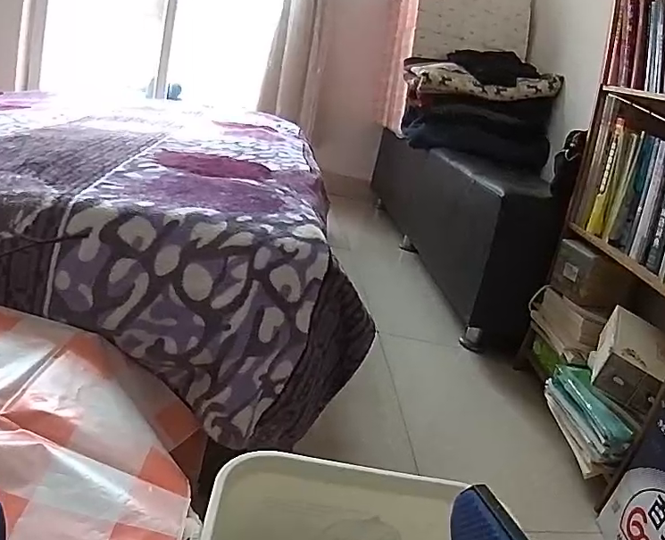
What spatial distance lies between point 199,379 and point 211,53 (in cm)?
229.8

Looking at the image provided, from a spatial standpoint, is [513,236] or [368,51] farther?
[368,51]

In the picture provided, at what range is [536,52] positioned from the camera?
1.903 meters

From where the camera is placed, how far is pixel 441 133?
1.741 meters

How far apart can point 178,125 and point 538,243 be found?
84.8cm

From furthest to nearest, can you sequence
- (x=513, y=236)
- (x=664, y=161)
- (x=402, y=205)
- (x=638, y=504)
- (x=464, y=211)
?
(x=402, y=205) → (x=464, y=211) → (x=513, y=236) → (x=664, y=161) → (x=638, y=504)

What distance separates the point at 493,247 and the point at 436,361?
10.99 inches

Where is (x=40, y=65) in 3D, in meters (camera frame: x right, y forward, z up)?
(-1.398, 2.353, 1.080)

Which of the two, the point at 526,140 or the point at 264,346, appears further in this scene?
the point at 526,140

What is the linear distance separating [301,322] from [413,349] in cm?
70.8

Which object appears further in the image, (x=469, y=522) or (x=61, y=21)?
(x=61, y=21)

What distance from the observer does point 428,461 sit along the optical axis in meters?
0.845

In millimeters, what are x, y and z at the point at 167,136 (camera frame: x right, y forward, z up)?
(-313, 1025, 269)

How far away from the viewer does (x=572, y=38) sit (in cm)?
163.6

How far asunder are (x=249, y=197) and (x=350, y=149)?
196.3 cm

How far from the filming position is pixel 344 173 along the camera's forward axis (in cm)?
260.6

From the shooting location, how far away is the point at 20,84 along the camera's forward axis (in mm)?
2327

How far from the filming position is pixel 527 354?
3.991 feet

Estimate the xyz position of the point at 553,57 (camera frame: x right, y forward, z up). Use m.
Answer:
(0.813, 1.764, 0.768)

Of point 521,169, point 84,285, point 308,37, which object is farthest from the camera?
point 308,37

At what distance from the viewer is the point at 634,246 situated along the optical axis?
0.956 metres

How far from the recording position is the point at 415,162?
6.105ft

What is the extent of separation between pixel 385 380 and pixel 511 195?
473 millimetres
